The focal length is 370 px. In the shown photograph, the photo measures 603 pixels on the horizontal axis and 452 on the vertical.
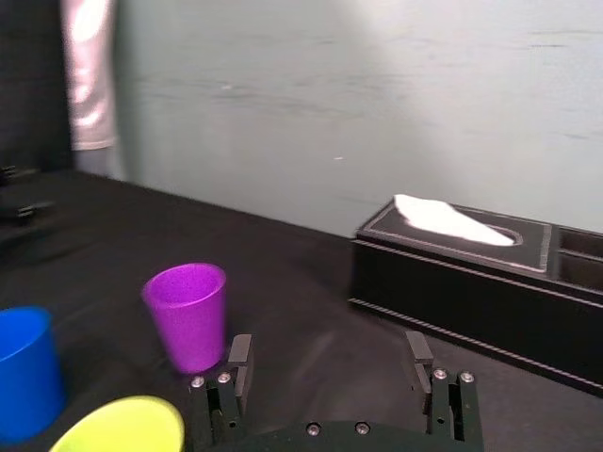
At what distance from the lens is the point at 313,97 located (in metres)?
0.801

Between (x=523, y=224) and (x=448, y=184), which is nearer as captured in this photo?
(x=523, y=224)

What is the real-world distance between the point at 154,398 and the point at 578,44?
0.709m

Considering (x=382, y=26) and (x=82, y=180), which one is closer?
(x=382, y=26)

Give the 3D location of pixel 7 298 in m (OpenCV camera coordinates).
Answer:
(-0.354, 0.079, 0.437)

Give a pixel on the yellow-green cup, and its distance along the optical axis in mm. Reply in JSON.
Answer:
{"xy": [123, 426], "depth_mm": 206}

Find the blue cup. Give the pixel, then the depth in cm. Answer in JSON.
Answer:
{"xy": [24, 372], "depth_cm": 25.2}

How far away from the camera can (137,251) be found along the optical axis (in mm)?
534

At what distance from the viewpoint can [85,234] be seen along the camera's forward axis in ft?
1.933

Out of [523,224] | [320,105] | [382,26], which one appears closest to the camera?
[523,224]

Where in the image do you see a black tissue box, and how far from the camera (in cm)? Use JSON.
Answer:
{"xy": [471, 282], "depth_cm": 32.7}

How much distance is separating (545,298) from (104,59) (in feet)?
3.474

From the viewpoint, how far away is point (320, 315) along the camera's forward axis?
403 millimetres

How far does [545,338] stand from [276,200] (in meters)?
0.733

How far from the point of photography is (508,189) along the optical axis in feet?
2.164

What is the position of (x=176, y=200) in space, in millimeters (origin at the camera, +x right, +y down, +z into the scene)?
(-250, -62, 719)

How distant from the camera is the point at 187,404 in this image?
30.2 cm

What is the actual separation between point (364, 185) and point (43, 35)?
0.768 meters

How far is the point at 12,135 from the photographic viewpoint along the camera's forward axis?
2.665 feet

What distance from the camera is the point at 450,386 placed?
14.9 cm

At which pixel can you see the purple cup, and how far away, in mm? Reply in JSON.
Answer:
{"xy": [187, 314], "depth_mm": 293}
